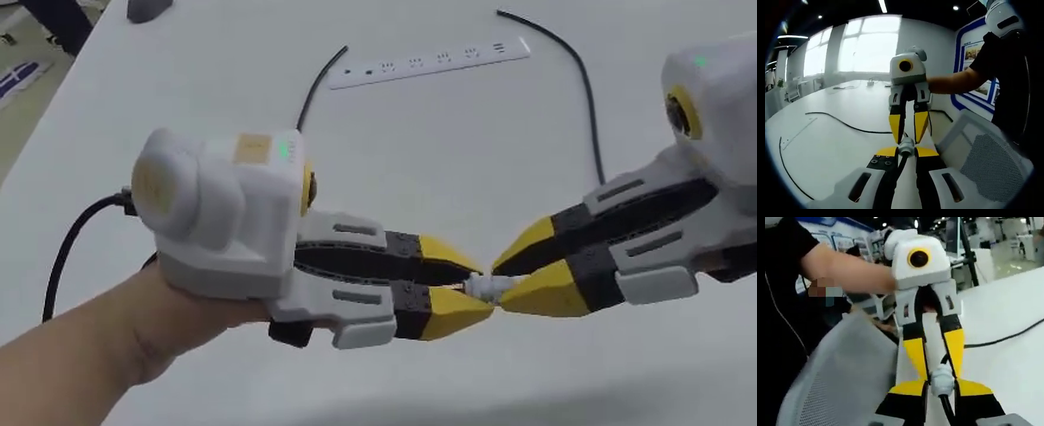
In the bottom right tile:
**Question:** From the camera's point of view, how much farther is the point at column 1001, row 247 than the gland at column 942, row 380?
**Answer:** ~363cm

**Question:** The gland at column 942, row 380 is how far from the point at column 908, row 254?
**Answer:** ~14cm

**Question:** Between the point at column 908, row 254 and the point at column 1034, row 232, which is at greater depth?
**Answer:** the point at column 1034, row 232

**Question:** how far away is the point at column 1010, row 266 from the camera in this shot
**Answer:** ~295cm

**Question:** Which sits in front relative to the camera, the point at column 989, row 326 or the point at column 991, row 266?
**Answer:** the point at column 989, row 326

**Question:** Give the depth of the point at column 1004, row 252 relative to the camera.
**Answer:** ~368cm

